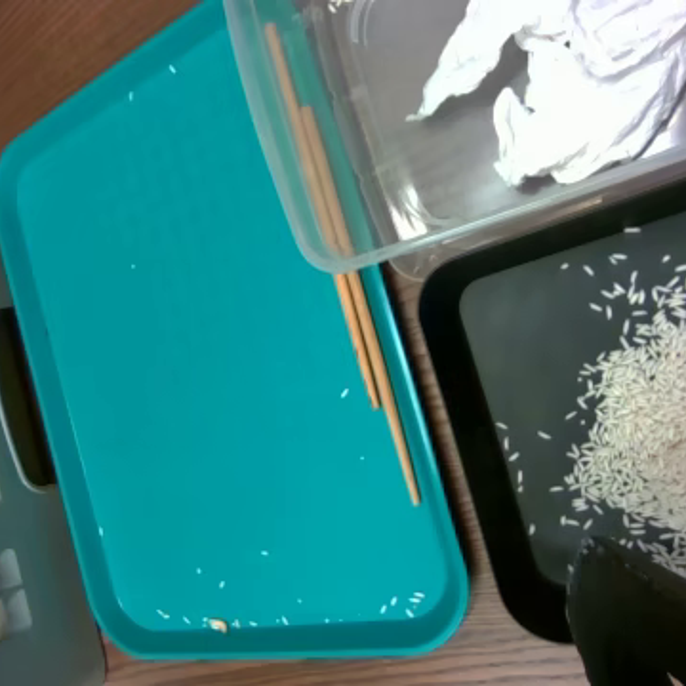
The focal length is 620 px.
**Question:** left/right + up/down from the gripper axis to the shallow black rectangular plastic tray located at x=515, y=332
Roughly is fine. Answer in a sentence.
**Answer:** To center the shallow black rectangular plastic tray located at x=515, y=332 on the tool axis, the gripper moves 13 cm to the right and 6 cm down.

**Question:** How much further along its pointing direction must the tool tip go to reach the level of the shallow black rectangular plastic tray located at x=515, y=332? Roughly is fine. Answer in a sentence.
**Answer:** For the fingertips to be even with the shallow black rectangular plastic tray located at x=515, y=332, the arm must advance 22 cm.

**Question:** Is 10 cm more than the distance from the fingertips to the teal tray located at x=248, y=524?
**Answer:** No.

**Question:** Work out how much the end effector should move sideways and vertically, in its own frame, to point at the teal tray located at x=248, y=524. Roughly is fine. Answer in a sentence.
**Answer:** The sideways and vertical offset from the gripper's axis to the teal tray located at x=248, y=524 is 2 cm to the left and 21 cm down.

